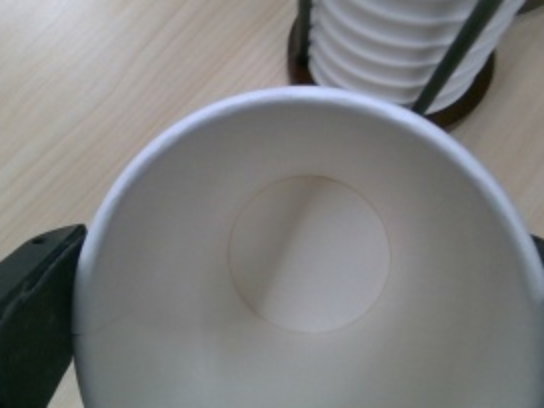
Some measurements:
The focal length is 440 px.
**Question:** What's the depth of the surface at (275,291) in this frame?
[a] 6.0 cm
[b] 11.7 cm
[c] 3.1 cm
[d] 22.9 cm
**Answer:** b

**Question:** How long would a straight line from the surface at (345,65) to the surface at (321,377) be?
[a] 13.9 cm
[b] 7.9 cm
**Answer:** a

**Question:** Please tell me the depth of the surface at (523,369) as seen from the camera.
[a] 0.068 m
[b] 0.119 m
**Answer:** a

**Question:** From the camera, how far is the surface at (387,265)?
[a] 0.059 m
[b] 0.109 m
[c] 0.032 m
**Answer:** b

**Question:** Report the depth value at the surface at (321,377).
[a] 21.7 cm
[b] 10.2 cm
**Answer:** b

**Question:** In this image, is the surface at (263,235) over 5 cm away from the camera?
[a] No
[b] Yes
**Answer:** b

